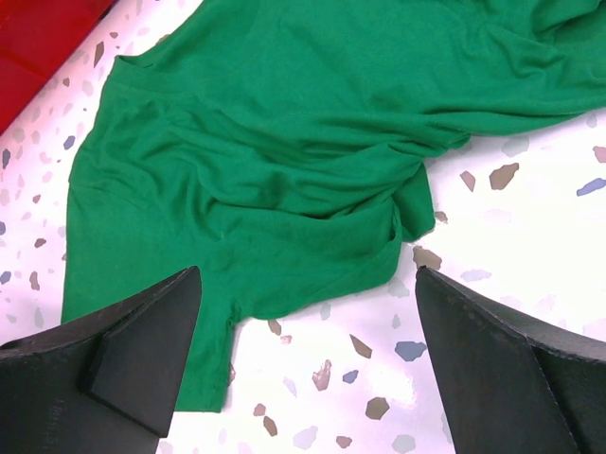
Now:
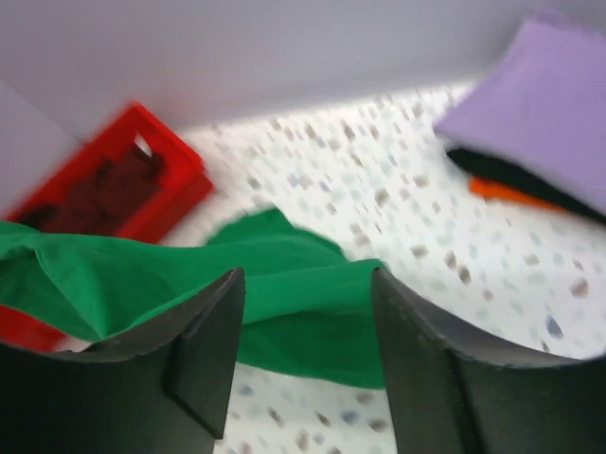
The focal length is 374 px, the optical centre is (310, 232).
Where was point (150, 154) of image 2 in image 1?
out of view
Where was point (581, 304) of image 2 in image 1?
out of view
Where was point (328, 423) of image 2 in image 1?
[369, 353]
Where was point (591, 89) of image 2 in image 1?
out of view
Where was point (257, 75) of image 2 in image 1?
out of view
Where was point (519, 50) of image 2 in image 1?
out of view
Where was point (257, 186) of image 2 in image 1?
out of view
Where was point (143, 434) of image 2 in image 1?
on the gripper
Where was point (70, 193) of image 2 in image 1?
out of view
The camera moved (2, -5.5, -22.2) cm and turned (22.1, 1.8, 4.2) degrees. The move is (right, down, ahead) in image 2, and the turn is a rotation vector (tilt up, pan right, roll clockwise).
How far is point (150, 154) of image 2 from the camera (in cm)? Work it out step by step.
In image 1: out of view, so can't triangulate
Depth ≈ 70.3 cm
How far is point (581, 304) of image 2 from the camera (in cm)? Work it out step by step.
In image 1: out of view, so can't triangulate
Depth ≈ 38.7 cm
